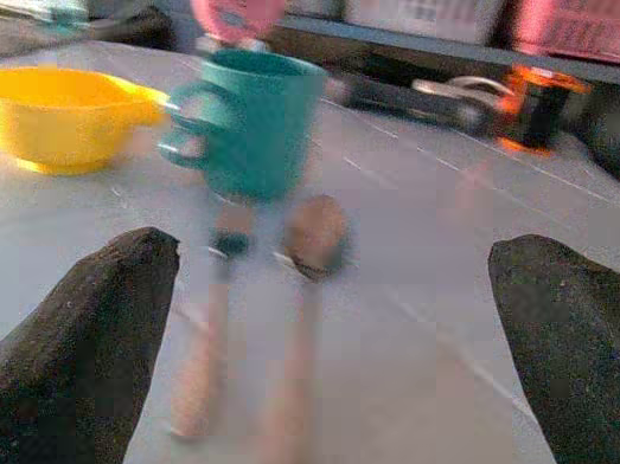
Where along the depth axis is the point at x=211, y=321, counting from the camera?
around 22.4 cm

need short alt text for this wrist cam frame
Blurry gripper view of a tabletop with kitchenware

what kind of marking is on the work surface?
It has thin pale lines running across it.

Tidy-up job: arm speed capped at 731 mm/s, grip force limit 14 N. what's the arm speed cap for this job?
731 mm/s

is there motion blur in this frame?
Yes, it's blurry

